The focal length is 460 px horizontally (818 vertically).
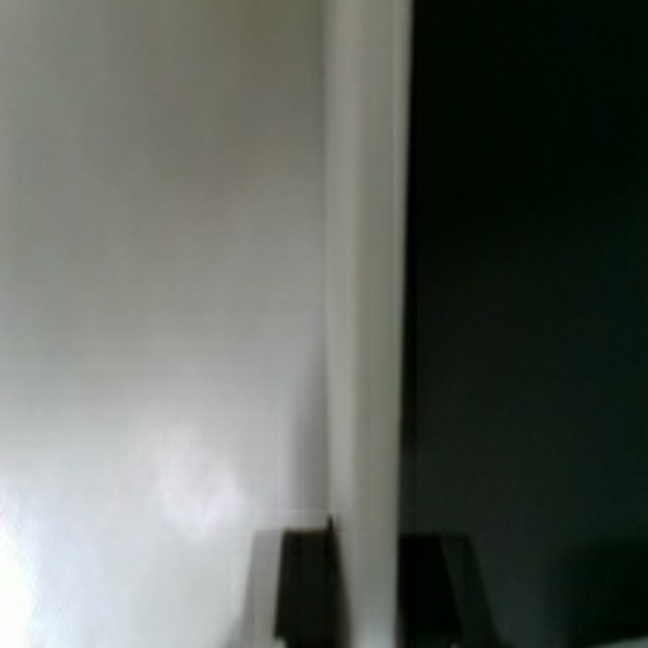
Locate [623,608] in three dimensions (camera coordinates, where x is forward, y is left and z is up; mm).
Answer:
(117, -76, -42)

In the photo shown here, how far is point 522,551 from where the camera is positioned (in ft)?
0.357

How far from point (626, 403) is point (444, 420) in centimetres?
4.4

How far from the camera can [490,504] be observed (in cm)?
10.5

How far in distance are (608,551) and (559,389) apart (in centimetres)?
3.1

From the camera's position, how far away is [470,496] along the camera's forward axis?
0.339ft

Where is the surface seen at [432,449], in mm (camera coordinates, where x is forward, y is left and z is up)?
(100, -23, -16)

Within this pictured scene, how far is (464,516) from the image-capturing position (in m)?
0.104

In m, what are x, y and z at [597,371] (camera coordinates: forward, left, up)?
(0.103, -0.060, -0.007)

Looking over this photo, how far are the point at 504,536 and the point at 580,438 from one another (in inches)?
0.84

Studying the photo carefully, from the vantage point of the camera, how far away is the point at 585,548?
0.366 feet

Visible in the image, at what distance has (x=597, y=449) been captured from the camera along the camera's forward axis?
0.350 ft

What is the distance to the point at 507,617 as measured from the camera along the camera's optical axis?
11.2 cm

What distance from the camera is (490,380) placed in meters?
0.099

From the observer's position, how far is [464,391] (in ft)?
0.324

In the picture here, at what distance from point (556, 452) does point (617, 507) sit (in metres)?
0.020
